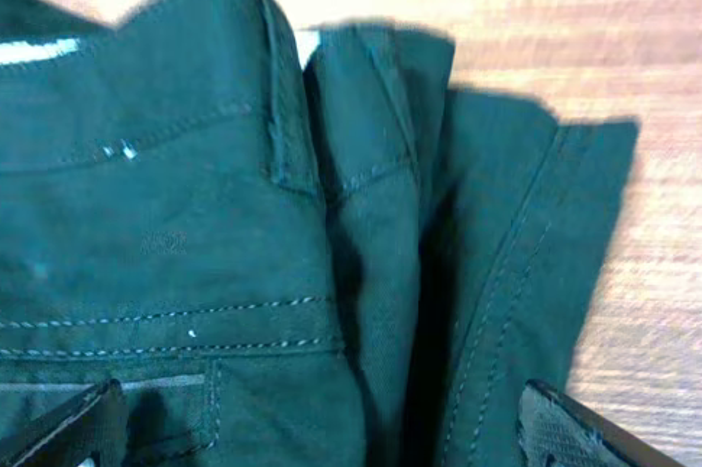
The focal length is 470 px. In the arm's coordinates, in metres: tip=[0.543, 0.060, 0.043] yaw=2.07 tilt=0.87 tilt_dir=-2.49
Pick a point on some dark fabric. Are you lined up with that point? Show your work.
Dark fabric: pixel (256, 236)
Going straight down, the gripper lands at: (325, 405)
Gap right in the image ≈ -0.017 m
Gap up in the image ≈ 0.039 m
Image right, in the arm's axes = (cos(yaw), sin(yaw)) = (cos(2.07), sin(2.07)) = (-0.479, 0.878)
Image up, in the arm's axes = (-sin(yaw), cos(yaw)) = (-0.878, -0.479)
Move = gap right × image right + gap up × image up = -0.017 × (-0.479, 0.878) + 0.039 × (-0.878, -0.479) = (-0.026, -0.034) m
Goal = tip + move = (0.543, 0.060) + (-0.026, -0.034) = (0.517, 0.026) m
Distance to move = √((-0.026)² + (-0.034)²) = 0.043 m
Lined up (within 0.02 m)? 0.043 ≥ 0.02, so no
